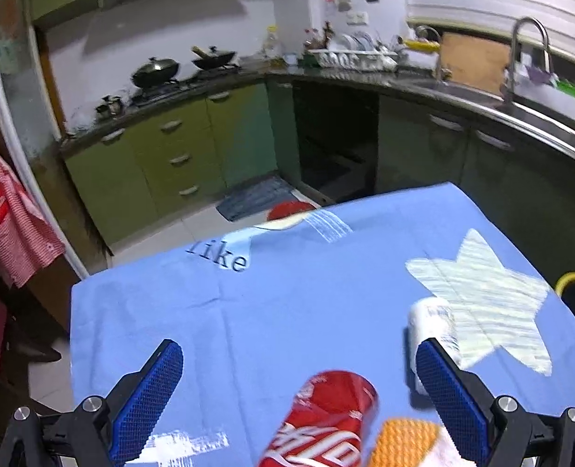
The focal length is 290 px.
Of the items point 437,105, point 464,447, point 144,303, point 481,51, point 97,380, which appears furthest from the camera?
point 481,51

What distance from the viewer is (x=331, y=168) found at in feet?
5.04

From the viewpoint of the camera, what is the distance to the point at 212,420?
226 mm

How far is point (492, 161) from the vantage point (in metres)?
0.73

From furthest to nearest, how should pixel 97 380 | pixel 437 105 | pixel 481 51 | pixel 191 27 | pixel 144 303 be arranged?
pixel 191 27
pixel 481 51
pixel 437 105
pixel 144 303
pixel 97 380

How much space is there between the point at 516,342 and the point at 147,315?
45.4cm

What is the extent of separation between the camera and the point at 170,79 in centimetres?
157.5

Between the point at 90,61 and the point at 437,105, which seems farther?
the point at 90,61

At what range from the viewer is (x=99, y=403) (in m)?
0.06

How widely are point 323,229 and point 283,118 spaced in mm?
1467

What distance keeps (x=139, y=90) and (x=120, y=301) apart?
1876 mm

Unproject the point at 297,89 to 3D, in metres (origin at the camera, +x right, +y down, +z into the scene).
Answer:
(0.049, -0.794, 1.443)

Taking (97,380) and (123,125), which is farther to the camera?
(123,125)

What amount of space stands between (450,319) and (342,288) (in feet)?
0.43

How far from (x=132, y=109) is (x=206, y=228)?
0.88 m

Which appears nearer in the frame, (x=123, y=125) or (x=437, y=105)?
(x=437, y=105)

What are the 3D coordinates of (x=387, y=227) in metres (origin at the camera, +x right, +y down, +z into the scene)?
(0.142, -0.010, 0.394)

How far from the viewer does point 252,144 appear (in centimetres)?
184.4

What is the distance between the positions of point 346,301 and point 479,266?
19.8 centimetres

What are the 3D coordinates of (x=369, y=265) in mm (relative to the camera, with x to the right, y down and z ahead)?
(103, 39, 351)

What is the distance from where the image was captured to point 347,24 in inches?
60.73

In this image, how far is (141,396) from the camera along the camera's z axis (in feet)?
0.23

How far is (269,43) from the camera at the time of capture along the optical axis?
2027mm
